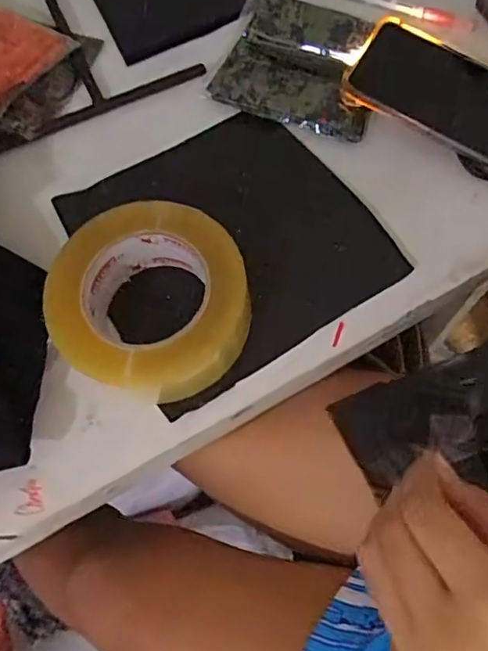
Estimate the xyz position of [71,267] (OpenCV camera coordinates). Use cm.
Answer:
(-11.4, -3.9, 38.7)

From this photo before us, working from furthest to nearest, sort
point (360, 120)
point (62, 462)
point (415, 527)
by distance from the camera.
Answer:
point (360, 120), point (62, 462), point (415, 527)

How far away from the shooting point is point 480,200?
425mm

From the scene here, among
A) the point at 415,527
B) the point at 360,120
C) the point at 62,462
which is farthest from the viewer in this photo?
the point at 360,120

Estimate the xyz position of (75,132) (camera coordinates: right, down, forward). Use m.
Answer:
(-0.136, -0.157, 0.466)

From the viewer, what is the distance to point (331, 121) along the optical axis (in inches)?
17.41

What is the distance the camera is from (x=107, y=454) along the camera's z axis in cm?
38.3

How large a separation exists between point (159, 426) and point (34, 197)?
0.677 ft

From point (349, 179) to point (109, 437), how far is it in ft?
0.846

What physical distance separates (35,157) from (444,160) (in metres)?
0.322

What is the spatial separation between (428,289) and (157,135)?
247 mm

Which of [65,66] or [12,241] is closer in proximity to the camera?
[12,241]

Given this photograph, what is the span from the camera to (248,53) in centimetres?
47.0

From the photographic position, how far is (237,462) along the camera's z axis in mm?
451

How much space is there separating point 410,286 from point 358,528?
0.185 m

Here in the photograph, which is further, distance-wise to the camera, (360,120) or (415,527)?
(360,120)

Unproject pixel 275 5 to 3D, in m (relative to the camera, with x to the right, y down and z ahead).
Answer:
(0.028, -0.280, 0.482)

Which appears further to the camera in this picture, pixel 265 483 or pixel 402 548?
pixel 265 483

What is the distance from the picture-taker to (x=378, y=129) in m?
0.433

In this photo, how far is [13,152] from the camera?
45.5cm

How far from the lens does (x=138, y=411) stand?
39.0 cm

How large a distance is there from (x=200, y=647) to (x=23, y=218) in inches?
12.65

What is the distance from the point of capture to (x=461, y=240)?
0.418 metres
